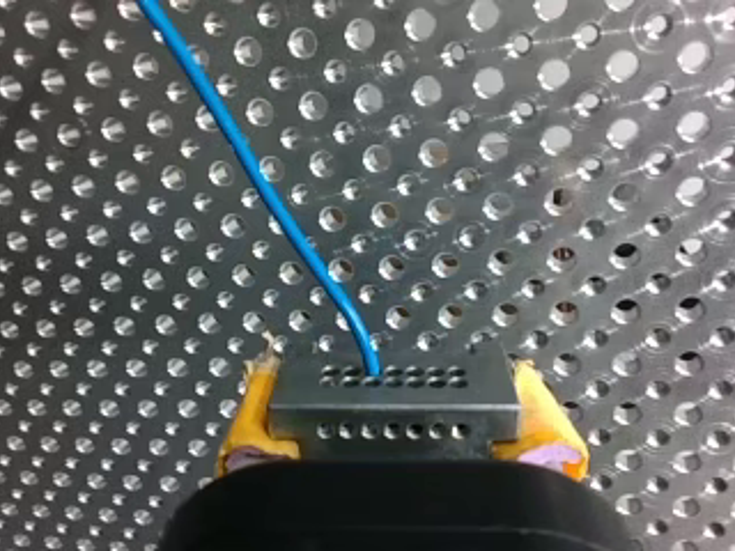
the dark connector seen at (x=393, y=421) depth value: 111 millimetres
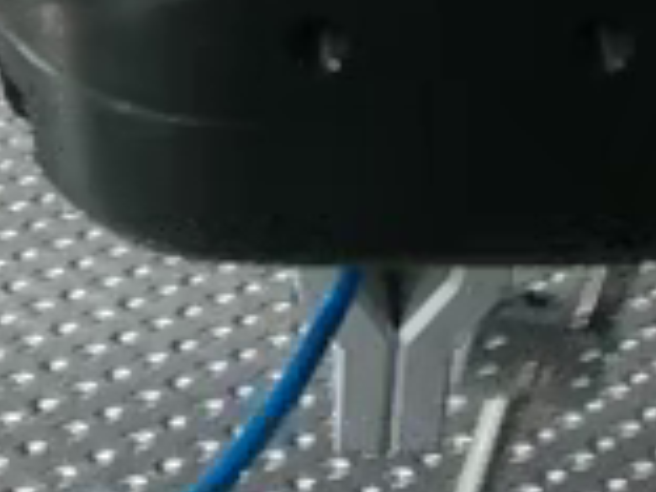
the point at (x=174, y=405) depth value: 396 millimetres
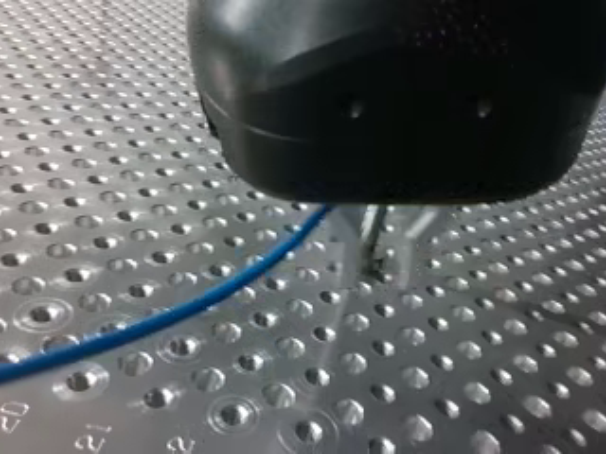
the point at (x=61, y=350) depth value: 158 millimetres
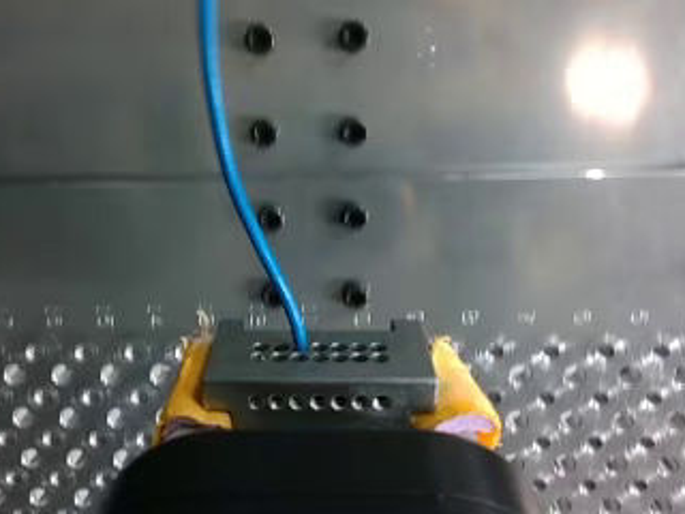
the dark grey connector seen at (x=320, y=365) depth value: 115 millimetres
